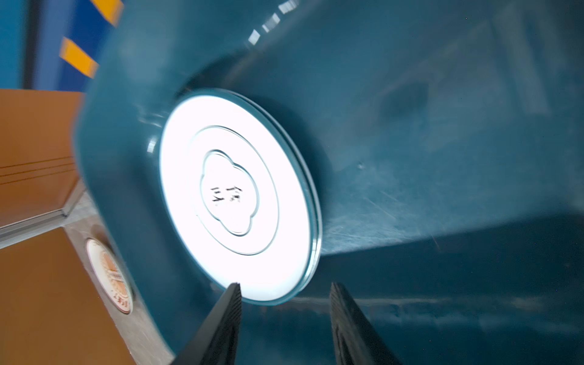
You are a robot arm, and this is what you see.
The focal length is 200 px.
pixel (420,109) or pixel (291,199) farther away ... pixel (291,199)
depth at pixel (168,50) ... 13.6 cm
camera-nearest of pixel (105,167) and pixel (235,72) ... pixel (235,72)
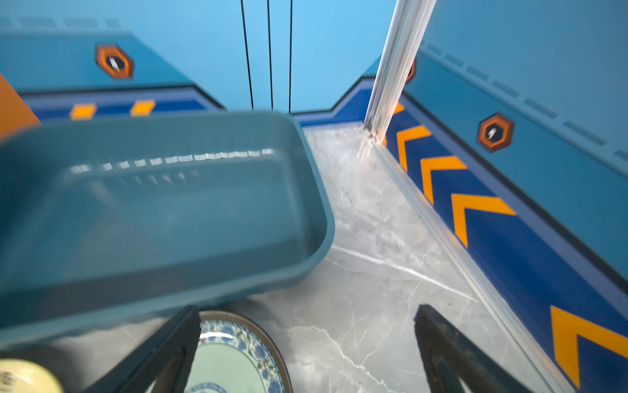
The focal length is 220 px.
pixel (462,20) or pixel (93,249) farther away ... pixel (462,20)
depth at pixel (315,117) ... 47.4 cm
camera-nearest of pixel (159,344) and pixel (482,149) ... pixel (159,344)
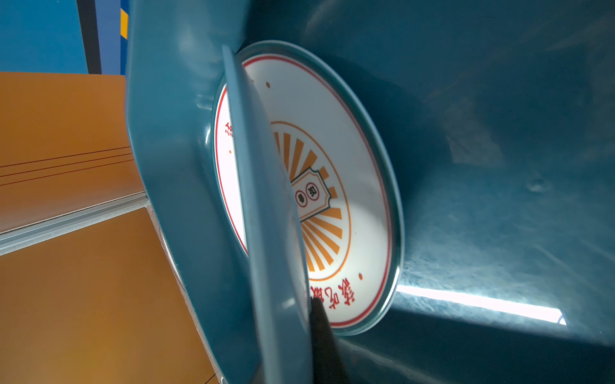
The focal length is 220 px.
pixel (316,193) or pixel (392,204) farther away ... pixel (316,193)
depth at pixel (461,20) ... 7.3 cm
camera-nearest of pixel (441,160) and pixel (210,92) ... pixel (441,160)
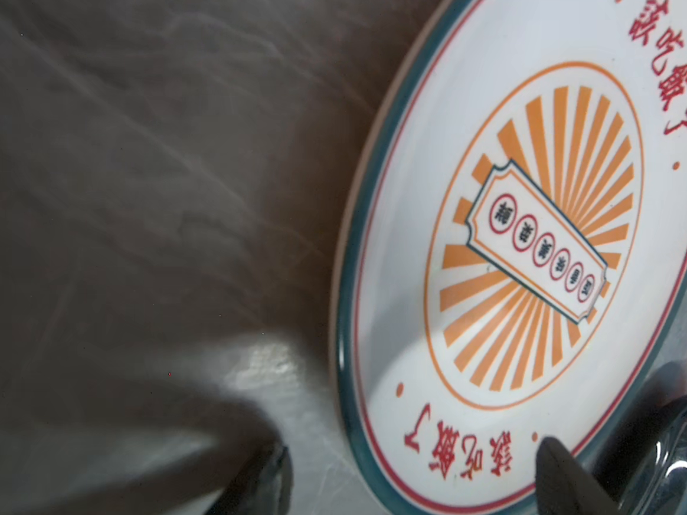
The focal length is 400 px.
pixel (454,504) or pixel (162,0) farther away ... pixel (454,504)
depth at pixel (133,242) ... 7.8 cm
